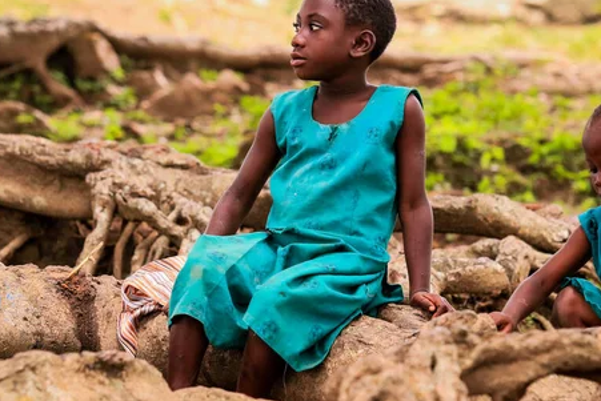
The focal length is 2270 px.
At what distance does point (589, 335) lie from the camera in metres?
5.40

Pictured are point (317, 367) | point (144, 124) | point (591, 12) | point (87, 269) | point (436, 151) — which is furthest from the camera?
point (591, 12)

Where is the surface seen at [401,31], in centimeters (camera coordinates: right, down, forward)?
(121, -202, 2707)

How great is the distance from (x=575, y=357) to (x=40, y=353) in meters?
1.27

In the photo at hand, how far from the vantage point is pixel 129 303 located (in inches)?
306

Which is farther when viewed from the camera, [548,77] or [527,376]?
[548,77]

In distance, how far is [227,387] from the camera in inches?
289

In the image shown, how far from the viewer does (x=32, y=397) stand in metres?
5.25

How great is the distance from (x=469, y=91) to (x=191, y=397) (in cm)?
1406

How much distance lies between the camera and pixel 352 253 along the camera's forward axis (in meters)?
7.16

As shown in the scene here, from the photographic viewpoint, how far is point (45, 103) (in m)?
18.6

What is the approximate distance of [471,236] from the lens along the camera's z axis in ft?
38.1

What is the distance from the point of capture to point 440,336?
535 cm

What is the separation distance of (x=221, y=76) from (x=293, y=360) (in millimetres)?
13164

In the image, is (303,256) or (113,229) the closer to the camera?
(303,256)

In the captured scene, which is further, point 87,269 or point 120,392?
point 87,269

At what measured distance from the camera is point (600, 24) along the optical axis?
27.9 meters

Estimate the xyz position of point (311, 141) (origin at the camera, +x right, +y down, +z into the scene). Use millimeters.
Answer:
(35, -195, 7554)

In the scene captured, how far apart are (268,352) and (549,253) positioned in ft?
11.2

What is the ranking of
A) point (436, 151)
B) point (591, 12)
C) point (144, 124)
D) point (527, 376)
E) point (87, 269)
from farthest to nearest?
point (591, 12) > point (144, 124) > point (436, 151) > point (87, 269) > point (527, 376)

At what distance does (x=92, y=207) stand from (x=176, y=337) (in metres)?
3.22

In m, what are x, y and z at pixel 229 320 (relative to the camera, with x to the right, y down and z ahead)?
(-0.22, 0.37, 7.02)

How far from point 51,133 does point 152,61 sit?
3974 millimetres
